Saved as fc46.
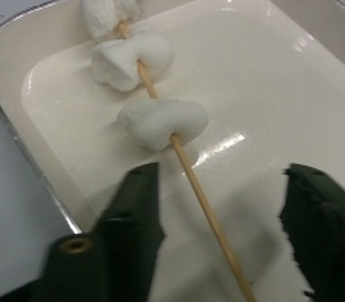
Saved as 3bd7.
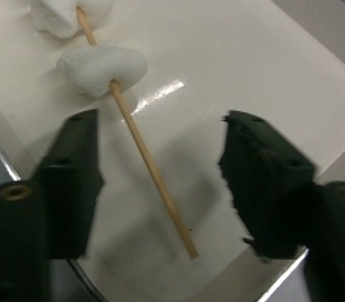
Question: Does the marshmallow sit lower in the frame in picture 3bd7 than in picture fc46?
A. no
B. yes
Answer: A

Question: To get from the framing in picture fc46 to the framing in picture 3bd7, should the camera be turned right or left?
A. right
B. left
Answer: A

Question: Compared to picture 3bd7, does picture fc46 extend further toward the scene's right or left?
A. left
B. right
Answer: A

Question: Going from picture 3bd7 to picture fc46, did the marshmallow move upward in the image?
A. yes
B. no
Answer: B

